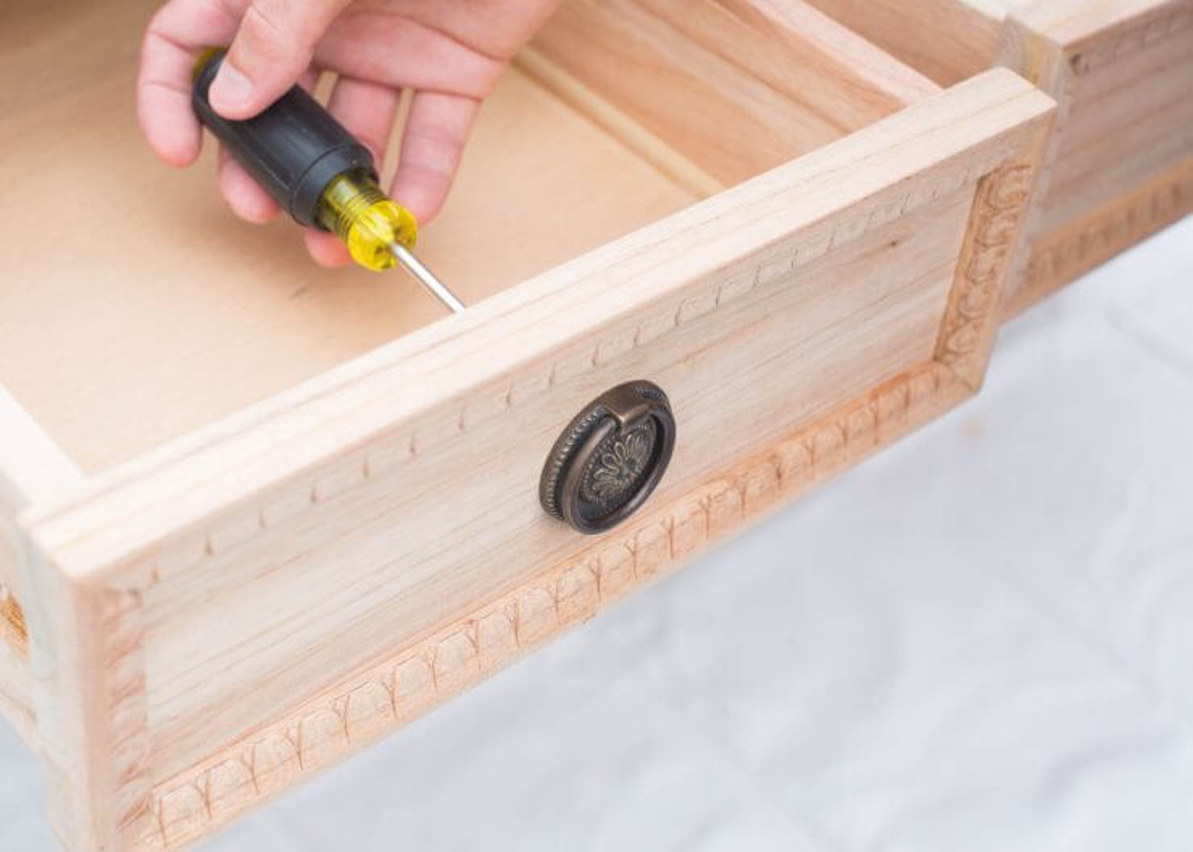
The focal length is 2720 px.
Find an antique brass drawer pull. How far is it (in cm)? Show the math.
Location: (610, 458)
Endpoints: (561, 519), (661, 390)
Size in the image = √((661 - 561)² + (519 - 390)²) = 163 px
Real size ≈ 4.9 cm
Distance from the camera = focal length × real size / size in the image = 2720 × 4.9 / 163 = 81.8 cm
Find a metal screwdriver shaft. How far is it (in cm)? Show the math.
Location: (426, 277)
Endpoints: (389, 244), (463, 311)
Size in the image = √((463 - 389)² + (311 - 244)²) = 100 px
Real size ≈ 3.2 cm
Distance from the camera = focal length × real size / size in the image = 2720 × 3.2 / 100 = 87.0 cm
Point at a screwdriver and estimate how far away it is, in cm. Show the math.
Location: (320, 177)
Endpoints: (197, 68), (461, 303)
Size in the image = √((461 - 197)² + (303 - 68)²) = 353 px
Real size ≈ 11.4 cm
Distance from the camera = focal length × real size / size in the image = 2720 × 11.4 / 353 = 87.8 cm
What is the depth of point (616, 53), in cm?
98.8
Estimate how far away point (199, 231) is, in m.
0.945
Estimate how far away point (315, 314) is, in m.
0.915
